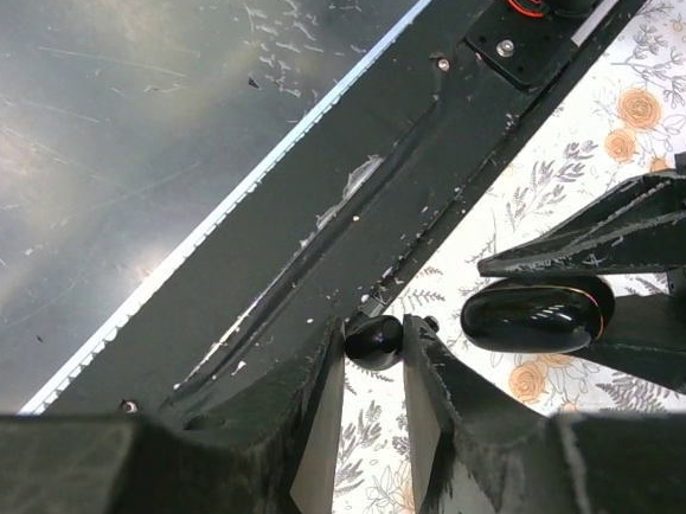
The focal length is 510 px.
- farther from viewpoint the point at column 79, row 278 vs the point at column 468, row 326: the point at column 79, row 278
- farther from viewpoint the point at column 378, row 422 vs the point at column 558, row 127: the point at column 558, row 127
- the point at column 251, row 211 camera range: 387 millimetres
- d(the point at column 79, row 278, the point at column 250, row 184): 138 millimetres
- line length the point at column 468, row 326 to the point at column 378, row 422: 195 millimetres
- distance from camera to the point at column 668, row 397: 375 millimetres
